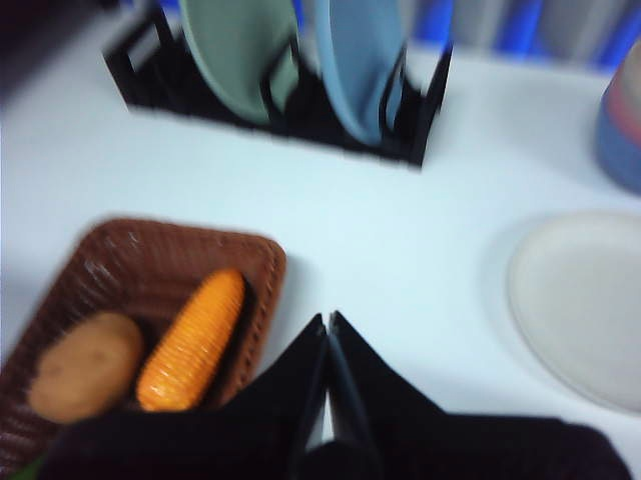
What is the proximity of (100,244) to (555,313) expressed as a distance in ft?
1.353

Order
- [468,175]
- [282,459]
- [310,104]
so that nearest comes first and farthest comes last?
[282,459]
[468,175]
[310,104]

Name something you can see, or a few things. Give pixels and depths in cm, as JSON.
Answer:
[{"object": "basket", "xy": [131, 254], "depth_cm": 42.3}]

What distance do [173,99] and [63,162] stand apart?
0.523 ft

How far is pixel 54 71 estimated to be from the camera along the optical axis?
0.695 m

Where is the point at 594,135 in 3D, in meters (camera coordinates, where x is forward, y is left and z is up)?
(0.546, -0.320, 0.124)

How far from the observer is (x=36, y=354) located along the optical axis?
0.359 meters

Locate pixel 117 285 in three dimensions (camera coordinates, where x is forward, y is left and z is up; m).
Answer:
(0.425, 0.197, -0.044)

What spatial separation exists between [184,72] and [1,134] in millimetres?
262

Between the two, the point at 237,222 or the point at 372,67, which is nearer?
the point at 237,222

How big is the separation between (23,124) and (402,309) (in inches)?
22.59

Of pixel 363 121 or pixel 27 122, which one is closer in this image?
pixel 363 121

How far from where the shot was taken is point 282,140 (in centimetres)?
57.7

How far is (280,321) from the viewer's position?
0.426 metres

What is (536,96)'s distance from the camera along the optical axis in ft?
1.953

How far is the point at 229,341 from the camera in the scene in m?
0.413

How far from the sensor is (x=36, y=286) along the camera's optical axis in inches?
18.30

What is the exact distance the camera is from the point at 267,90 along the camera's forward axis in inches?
20.90
